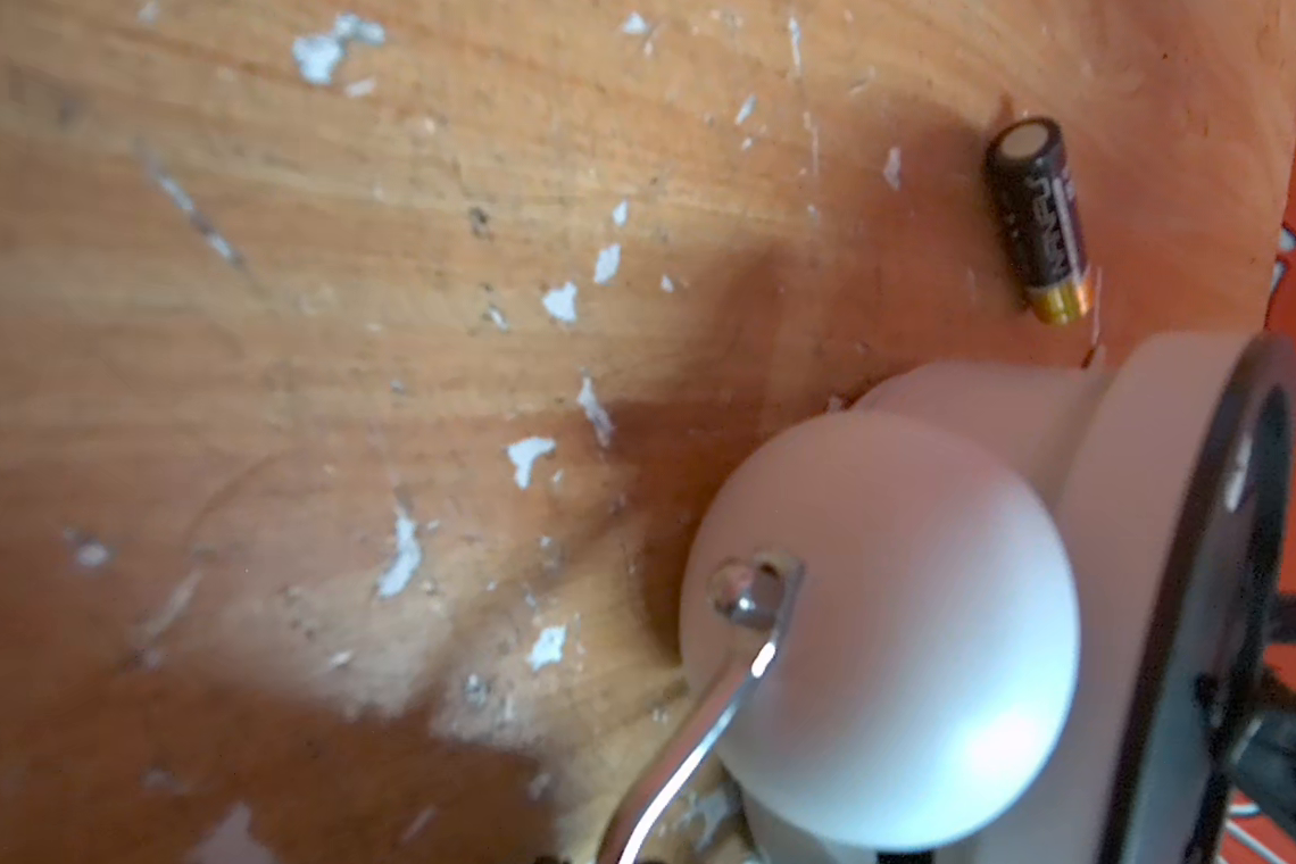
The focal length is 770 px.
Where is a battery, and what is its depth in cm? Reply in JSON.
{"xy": [1029, 166], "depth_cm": 15.6}
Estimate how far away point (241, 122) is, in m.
0.062
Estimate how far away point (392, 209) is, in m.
0.072
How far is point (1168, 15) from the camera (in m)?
0.241
